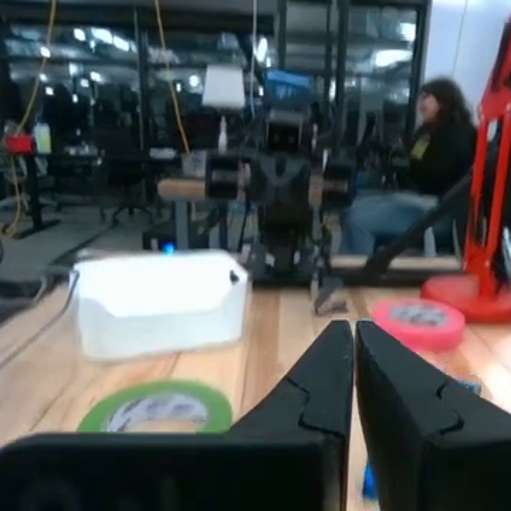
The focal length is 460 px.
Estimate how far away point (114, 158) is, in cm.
410.1
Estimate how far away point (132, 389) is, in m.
0.411
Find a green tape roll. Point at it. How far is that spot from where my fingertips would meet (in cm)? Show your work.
Where the fingertips would meet: pixel (355, 340), depth ≈ 11.0 cm
Green tape roll: pixel (172, 399), depth ≈ 41.0 cm
Ahead = object depth - fingertip depth = 41.0 - 11.0 = 30.0 cm
Right of the fingertips ≈ -13.5 cm
Down from the fingertips ≈ 10.6 cm
Distance = sqrt(ahead^2 + right^2 + down^2) = sqrt(30.0^2 + (-13.5)^2 + 10.6^2) = 34.6 cm
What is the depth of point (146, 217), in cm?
472.4
